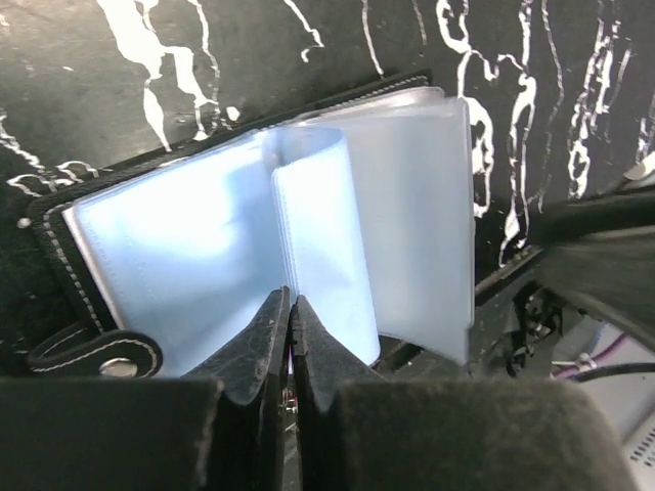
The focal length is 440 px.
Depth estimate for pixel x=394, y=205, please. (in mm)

Close to 167 mm.

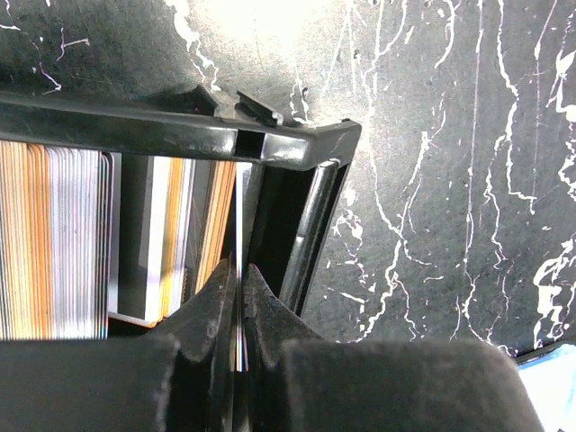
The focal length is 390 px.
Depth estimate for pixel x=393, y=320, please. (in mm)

Close to 254 mm.

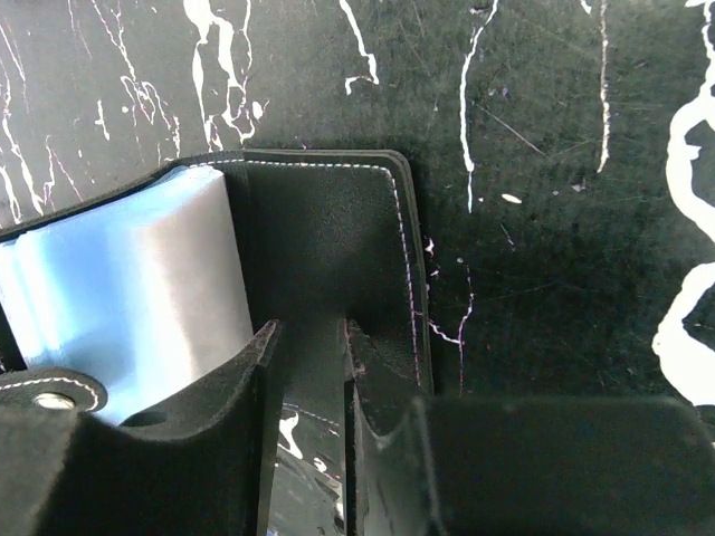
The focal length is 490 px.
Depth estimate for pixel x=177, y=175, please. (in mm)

Close to 162 mm.

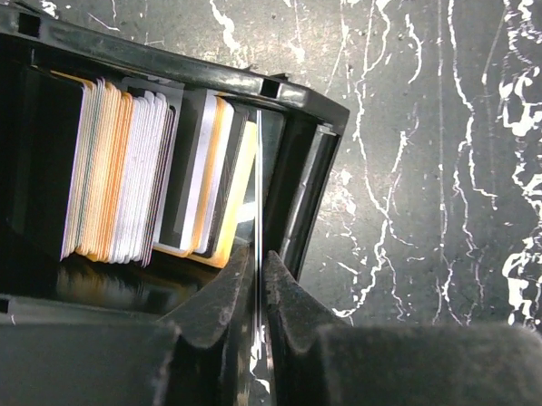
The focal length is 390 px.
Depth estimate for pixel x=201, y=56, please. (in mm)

Close to 222 mm.

